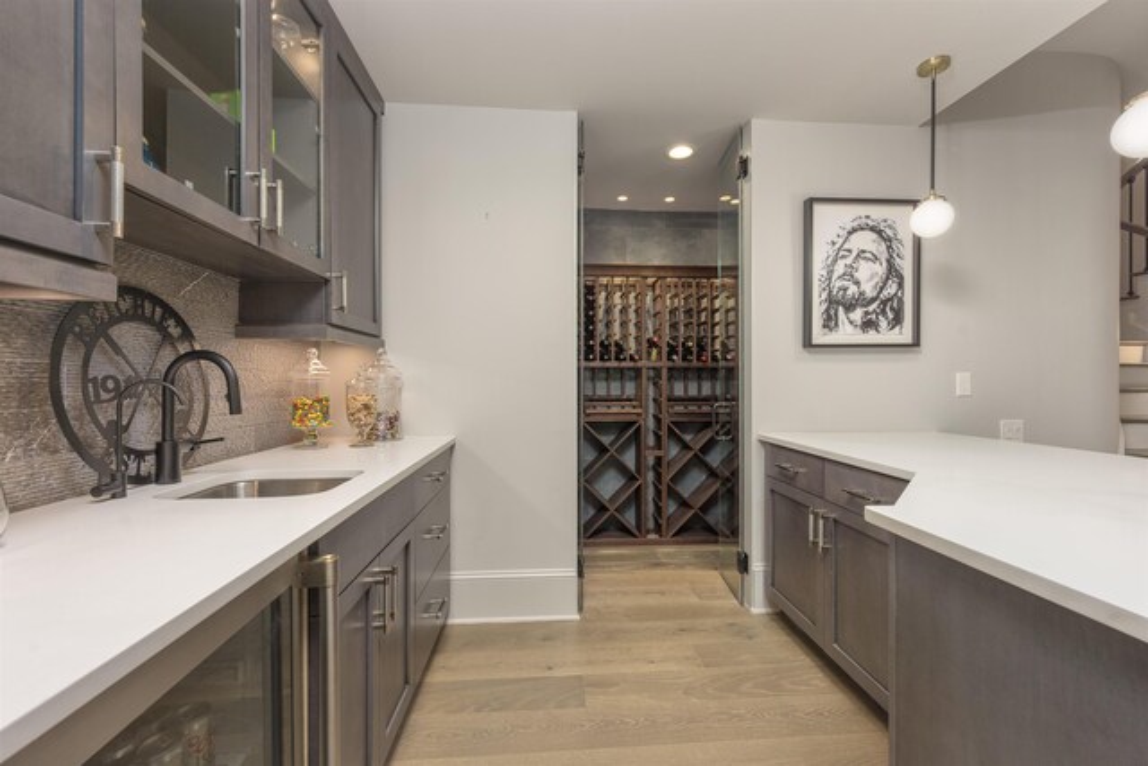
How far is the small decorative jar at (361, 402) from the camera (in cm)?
210.4
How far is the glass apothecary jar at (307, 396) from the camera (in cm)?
204.1
